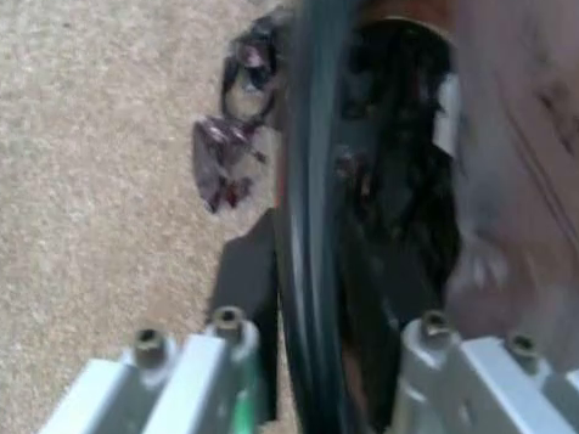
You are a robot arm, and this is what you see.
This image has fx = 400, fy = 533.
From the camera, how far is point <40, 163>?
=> 11.4 in
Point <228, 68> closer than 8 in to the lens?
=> no
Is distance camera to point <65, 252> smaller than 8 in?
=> no
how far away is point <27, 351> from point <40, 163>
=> 4.1 in
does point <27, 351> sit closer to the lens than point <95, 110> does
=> yes
